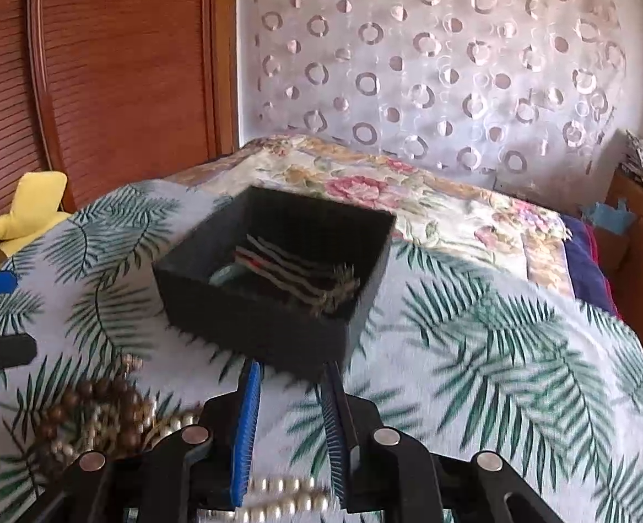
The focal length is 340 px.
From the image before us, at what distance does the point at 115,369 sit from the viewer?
0.185 metres

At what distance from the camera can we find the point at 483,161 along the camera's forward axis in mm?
1781

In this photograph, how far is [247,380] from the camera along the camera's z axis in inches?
3.95

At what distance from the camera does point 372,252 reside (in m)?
0.260

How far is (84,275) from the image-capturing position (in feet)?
0.855

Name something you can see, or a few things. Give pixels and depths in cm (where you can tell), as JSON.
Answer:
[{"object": "black open box", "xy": [259, 329], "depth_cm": 18.1}, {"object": "wooden wardrobe", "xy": [72, 54], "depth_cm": 59.5}, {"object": "yellow plush toy", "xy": [17, 225], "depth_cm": 44.2}, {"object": "pearl strand", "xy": [281, 503]}]

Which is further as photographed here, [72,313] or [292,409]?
[72,313]

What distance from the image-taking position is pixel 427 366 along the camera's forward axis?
20.7 centimetres

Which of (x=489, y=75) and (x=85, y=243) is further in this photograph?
(x=489, y=75)

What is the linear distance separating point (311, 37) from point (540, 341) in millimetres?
2102

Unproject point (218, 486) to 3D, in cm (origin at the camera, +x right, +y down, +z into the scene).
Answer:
(-2.1, 4.8, 5.9)

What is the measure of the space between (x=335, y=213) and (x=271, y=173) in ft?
3.057

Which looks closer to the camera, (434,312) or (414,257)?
(434,312)

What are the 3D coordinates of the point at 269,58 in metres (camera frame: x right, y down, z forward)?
(-0.303, -1.331, 1.907)

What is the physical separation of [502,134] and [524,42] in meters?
0.584

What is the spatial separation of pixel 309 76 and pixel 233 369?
6.880 ft

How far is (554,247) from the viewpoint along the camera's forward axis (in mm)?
937

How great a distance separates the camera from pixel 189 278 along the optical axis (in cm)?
18.0
